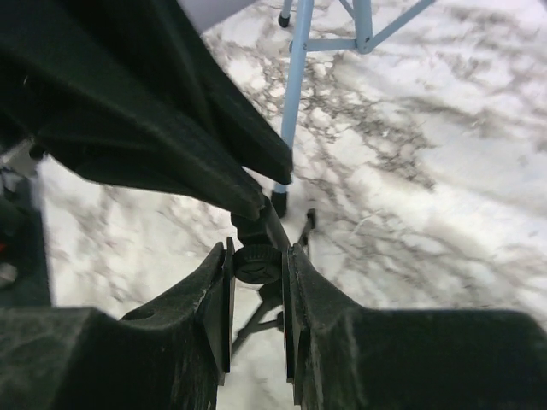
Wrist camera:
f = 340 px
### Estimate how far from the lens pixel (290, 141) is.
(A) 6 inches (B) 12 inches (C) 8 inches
(B)

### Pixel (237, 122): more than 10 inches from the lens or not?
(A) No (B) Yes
(A)

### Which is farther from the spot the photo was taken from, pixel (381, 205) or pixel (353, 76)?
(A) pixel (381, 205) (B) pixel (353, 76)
(B)

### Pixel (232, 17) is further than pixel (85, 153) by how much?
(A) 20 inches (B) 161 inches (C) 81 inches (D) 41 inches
(A)

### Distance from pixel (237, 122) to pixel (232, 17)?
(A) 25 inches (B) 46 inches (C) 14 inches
(A)

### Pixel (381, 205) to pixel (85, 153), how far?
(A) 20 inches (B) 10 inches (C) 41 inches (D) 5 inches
(B)

